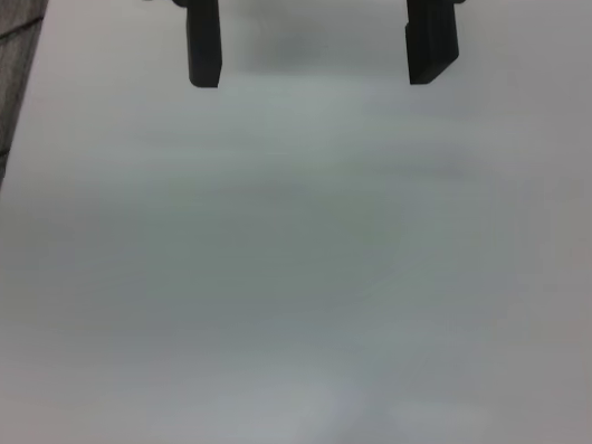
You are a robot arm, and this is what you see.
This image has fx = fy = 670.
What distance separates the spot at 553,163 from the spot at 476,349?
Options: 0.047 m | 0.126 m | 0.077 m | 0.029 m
0.077 m
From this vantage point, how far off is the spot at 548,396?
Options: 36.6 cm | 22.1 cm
22.1 cm
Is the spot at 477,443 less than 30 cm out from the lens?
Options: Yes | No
Yes
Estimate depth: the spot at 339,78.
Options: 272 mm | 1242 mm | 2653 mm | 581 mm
272 mm
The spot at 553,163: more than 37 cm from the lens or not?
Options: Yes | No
No
